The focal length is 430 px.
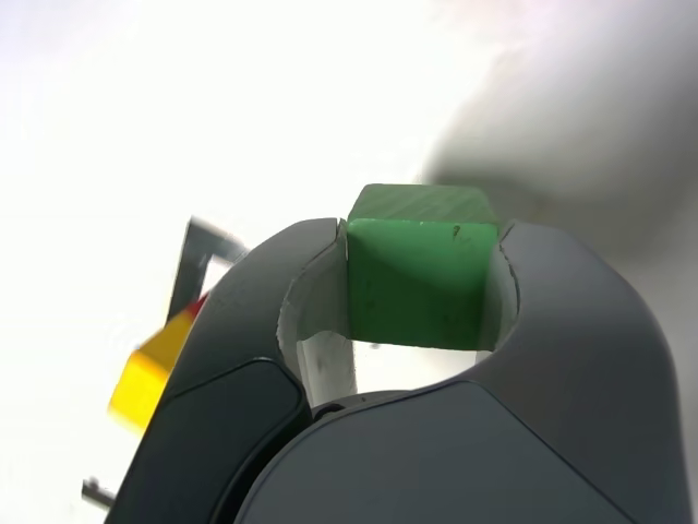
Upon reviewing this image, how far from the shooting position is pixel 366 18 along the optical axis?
190 mm

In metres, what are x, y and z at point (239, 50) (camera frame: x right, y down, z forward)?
(-0.052, -0.104, 0.208)

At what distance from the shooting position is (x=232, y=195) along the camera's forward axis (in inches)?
9.24

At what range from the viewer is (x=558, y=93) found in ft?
0.600

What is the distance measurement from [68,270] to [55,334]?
59 mm

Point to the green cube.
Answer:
[419,263]

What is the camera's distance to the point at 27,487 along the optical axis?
0.379 meters

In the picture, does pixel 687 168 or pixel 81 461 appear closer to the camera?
pixel 687 168

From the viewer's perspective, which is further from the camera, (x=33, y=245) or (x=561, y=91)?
(x=33, y=245)

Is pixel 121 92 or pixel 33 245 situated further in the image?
pixel 33 245

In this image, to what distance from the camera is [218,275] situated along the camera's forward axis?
10.04 inches

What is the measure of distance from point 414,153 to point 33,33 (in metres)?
0.216

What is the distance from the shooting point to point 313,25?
0.644 feet

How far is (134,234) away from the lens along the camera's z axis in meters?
0.259

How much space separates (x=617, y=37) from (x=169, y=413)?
20.9 centimetres

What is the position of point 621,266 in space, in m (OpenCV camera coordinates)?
(0.132, 0.002, 0.202)

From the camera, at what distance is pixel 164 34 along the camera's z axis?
213 millimetres

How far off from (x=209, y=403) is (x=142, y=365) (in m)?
0.135
